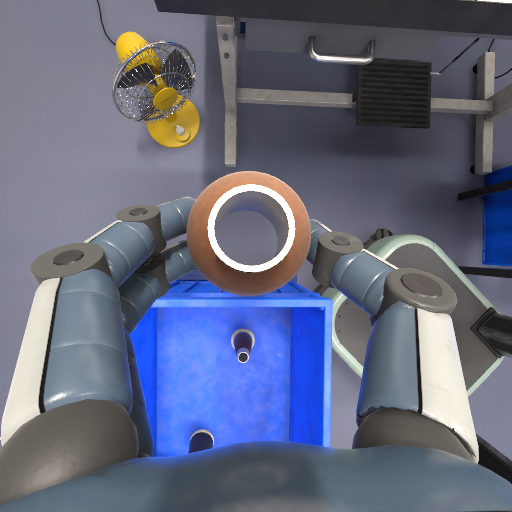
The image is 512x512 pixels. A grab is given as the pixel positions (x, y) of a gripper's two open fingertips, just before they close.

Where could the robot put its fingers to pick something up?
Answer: [[228, 348], [258, 347]]

